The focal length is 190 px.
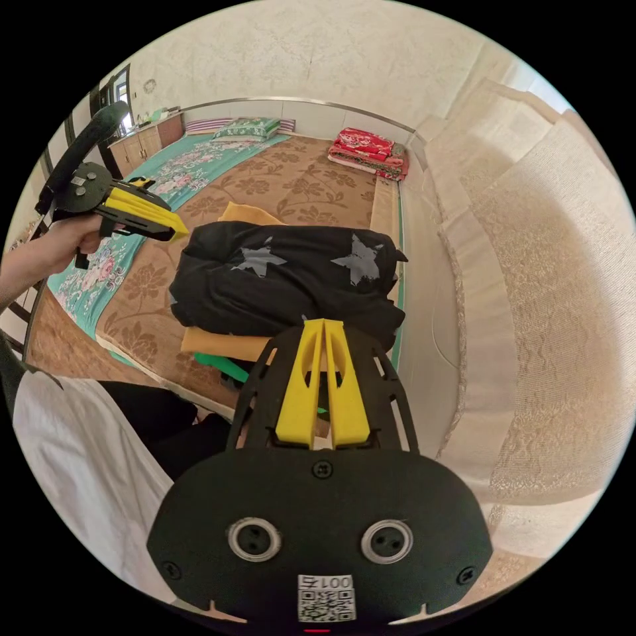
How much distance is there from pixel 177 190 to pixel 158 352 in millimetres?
853

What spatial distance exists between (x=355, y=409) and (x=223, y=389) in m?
0.420

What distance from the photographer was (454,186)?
0.379m

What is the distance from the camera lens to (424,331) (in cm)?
43.8

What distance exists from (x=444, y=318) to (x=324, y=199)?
700 millimetres

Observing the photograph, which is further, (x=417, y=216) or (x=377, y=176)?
(x=377, y=176)

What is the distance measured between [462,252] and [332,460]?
1.574ft

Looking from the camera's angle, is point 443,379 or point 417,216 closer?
point 443,379

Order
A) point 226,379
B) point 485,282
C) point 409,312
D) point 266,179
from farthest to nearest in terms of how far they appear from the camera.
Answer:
1. point 266,179
2. point 409,312
3. point 226,379
4. point 485,282

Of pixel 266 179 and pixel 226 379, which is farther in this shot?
pixel 266 179

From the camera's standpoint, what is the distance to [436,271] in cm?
44.6

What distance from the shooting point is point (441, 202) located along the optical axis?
0.448 m

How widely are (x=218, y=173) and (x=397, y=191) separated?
1.011m

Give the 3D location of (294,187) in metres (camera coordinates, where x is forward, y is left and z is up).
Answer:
(0.729, 0.122, 0.635)

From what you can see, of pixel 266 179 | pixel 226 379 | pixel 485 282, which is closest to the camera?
pixel 485 282

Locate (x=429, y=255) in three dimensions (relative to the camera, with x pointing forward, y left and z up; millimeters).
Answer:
(498, -338, 214)

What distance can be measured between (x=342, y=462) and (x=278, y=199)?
877mm

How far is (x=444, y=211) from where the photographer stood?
17.01 inches

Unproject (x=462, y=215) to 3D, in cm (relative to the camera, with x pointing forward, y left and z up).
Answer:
(31.3, -33.1, 25.3)

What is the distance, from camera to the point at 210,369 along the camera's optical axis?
0.404m

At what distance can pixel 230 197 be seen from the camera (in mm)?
663

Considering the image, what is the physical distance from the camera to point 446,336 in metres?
0.356

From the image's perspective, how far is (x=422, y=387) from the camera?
375 mm
